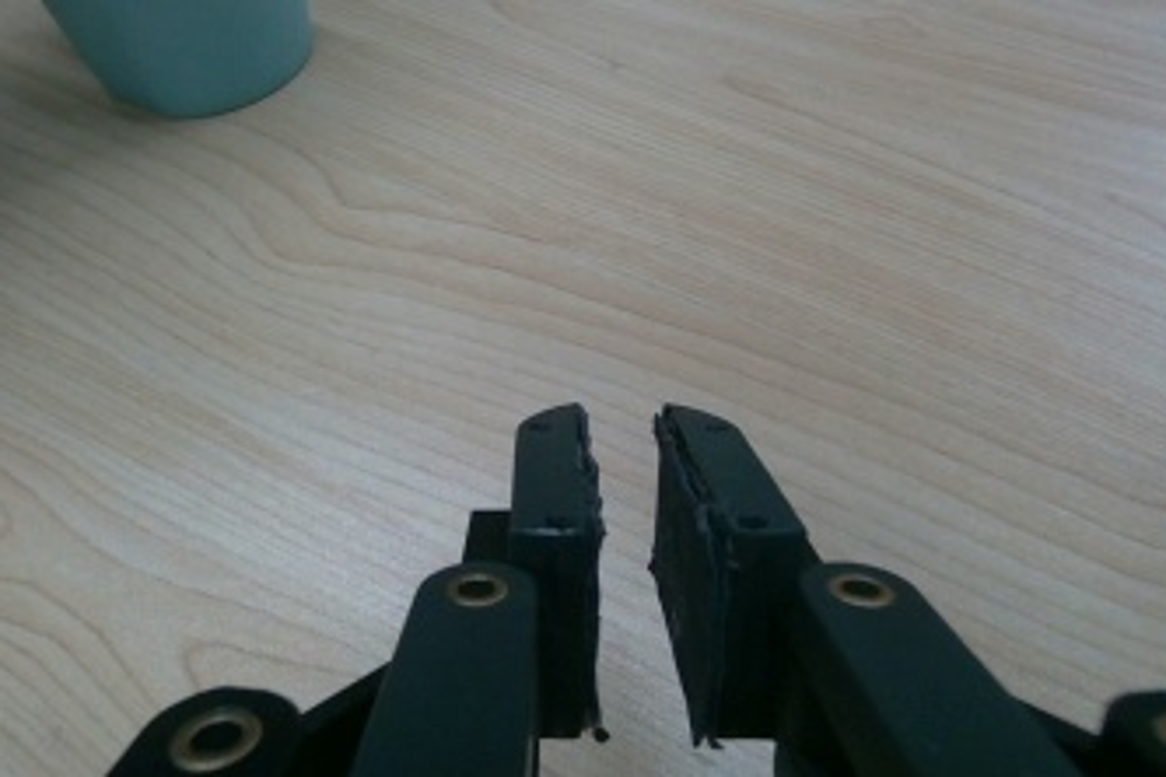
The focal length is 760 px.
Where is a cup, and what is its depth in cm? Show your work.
Position in the image: (187, 57)
Edges: (82, 59), (306, 59)
Size in the image = 306 - 82 = 224 px
Real size ≈ 6.8 cm
Depth = focal length · real size / size in the image = 760 · 6.8 / 224 = 23.1 cm
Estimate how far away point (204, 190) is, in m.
0.222
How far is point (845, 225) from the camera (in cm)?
20.8
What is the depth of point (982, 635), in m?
0.147
